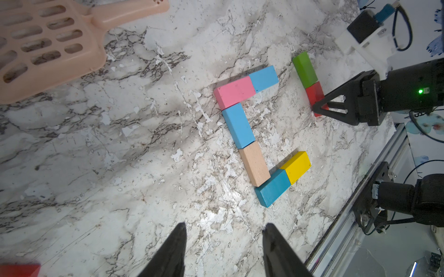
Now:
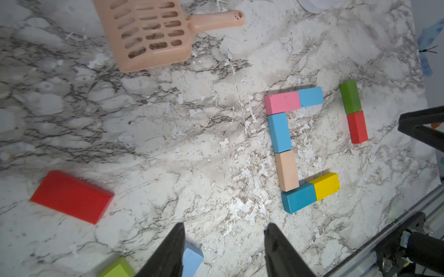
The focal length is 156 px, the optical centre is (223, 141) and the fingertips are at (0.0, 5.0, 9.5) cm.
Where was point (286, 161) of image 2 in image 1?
[252, 155]
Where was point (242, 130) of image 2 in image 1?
[196, 135]
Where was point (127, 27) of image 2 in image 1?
out of view
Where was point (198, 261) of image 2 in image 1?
out of view
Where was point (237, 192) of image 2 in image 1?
[205, 204]
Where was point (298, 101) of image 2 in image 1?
[251, 87]
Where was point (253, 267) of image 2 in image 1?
[241, 274]
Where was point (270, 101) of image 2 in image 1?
[220, 94]
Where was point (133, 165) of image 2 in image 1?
[59, 220]
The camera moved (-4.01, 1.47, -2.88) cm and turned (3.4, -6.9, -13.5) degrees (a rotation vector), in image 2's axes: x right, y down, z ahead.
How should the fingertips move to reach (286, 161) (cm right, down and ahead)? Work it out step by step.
Match in image 1: (252, 155)
Lens distortion: small
Without the rotation = (252, 155) rotated by (-3.4, 6.9, 13.5) degrees = (267, 174)
Parallax in x = 267 - 286 = -19 px
Pixels from centre = 267 - 223 = 44 px
Depth = (focal length * move right - pixels from centre * move ahead) / parallax = (156 * (-4.01) - 44 * (-2.88)) / (-19) = (-625.56 - (-126.72)) / (-19) = -498.84 / (-19) = 26.3 cm
Right of the camera: about 10.6 cm
Down from the camera: about 3.2 cm
From the fingertips = (right, down, depth) - fingertips = (10.6, 3.2, 26.3) - (0.0, 5.0, 9.5) = (10.6, -1.8, 16.8) cm
Between the fingers? no
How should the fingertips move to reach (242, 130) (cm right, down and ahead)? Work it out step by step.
Match in image 1: (196, 135)
Lens distortion: small
Without the rotation = (196, 135) rotated by (-3.4, 6.9, 13.5) degrees = (216, 140)
Parallax in x = 216 - 242 = -26 px
Pixels from centre = 216 - 223 = -7 px
Depth = (focal length * move right - pixels from centre * move ahead) / parallax = (156 * (-4.01) - (-7) * (-2.88)) / (-26) = (-625.56 - 20.16) / (-26) = -645.72 / (-26) = 24.8 cm
Right of the camera: about 3.0 cm
Down from the camera: about -1.5 cm
From the fingertips = (right, down, depth) - fingertips = (3.0, -1.5, 24.8) - (0.0, 5.0, 9.5) = (3.0, -6.5, 15.3) cm
Between the fingers? no
